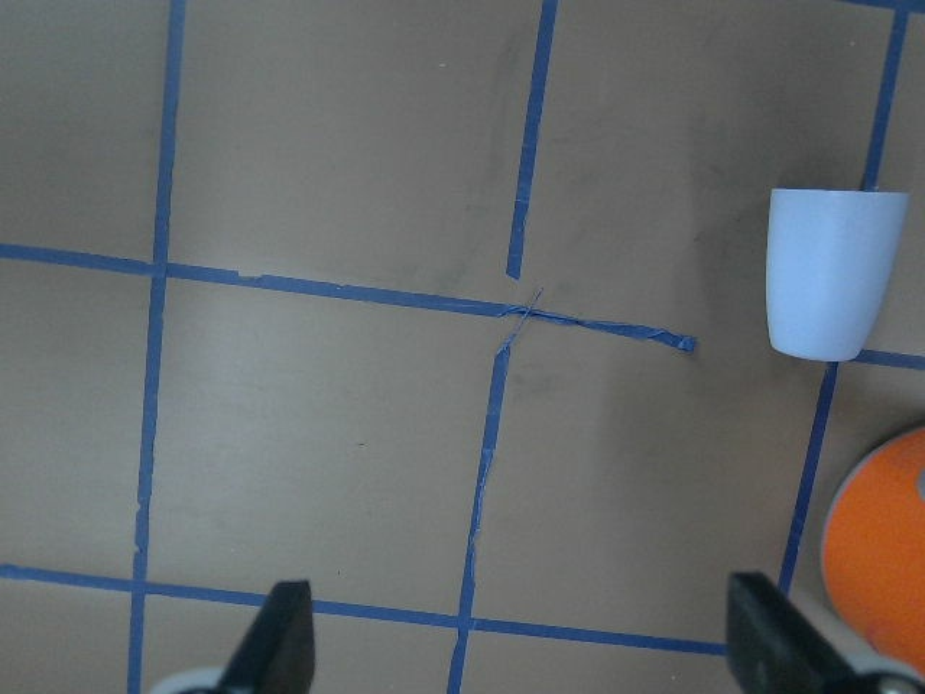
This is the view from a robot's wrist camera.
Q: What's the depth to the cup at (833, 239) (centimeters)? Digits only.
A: 40.4
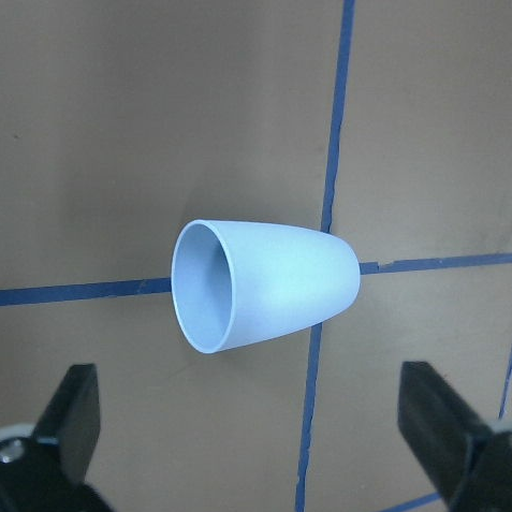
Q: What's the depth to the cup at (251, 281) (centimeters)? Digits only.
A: 26.8
